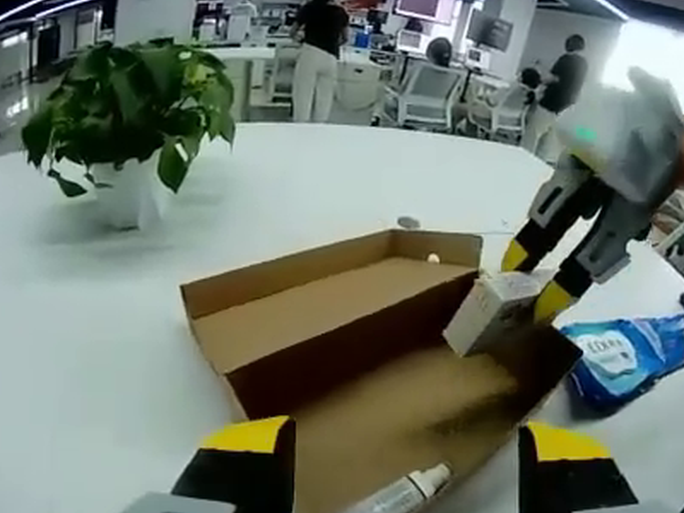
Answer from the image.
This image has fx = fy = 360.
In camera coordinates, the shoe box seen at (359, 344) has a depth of 327 mm.
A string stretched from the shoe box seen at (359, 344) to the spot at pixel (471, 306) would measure 124 mm.
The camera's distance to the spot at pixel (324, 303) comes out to 360 mm.
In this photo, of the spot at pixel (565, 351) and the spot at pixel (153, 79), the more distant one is the spot at pixel (153, 79).
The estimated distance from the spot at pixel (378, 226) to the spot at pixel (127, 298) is 409 mm.
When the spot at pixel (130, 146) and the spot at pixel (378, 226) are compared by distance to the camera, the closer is the spot at pixel (130, 146).
